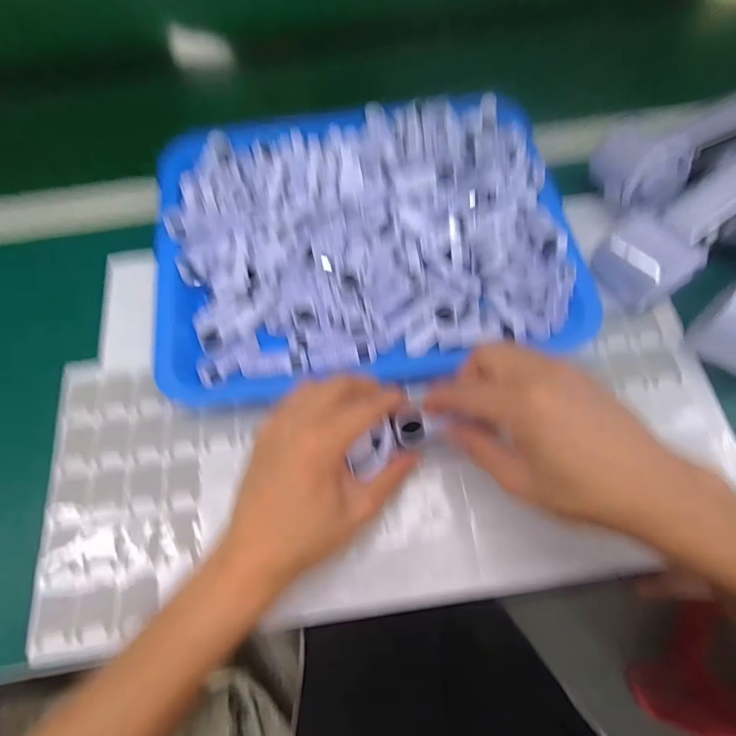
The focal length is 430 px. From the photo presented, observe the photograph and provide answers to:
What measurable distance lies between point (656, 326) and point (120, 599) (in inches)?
17.27

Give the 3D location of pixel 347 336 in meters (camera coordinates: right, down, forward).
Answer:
(-0.016, -0.025, 0.338)

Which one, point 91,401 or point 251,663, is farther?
point 251,663

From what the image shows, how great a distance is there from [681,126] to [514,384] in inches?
12.15

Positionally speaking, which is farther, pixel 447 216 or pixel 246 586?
pixel 447 216

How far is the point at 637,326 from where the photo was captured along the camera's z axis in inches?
13.77

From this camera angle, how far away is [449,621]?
0.394m

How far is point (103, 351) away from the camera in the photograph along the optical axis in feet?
1.148

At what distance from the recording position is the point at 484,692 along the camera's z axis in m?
0.368

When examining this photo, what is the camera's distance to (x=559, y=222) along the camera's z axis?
35.4 cm

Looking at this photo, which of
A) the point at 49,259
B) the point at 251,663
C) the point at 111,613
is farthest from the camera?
the point at 251,663

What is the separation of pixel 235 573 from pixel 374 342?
185 mm

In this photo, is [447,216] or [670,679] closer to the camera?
[447,216]

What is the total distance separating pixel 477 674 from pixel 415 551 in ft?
0.579

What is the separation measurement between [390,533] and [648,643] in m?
0.852

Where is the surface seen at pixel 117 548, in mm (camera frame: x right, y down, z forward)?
(-171, 123, 297)

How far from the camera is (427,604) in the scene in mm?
285

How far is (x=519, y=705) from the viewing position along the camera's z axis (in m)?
0.361

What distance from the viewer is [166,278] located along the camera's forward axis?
34.6cm

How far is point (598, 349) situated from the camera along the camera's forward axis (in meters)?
0.346

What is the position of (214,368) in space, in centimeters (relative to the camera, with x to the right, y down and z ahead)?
(-11.9, 0.0, 33.7)

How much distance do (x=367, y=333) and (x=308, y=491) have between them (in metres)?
0.153

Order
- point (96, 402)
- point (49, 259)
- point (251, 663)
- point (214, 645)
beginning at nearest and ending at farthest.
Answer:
point (214, 645), point (96, 402), point (49, 259), point (251, 663)
